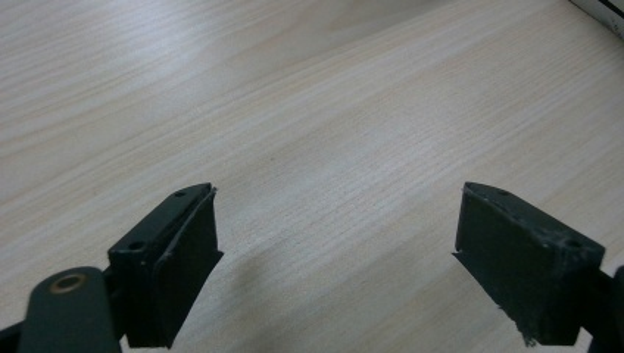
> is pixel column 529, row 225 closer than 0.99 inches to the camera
No
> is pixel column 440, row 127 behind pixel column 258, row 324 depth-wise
Yes
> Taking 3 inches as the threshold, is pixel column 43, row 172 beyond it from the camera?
Yes
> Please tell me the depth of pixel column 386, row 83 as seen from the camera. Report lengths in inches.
6.3
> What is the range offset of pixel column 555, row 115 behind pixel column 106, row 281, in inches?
3.3
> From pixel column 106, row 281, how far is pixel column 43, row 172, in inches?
4.5
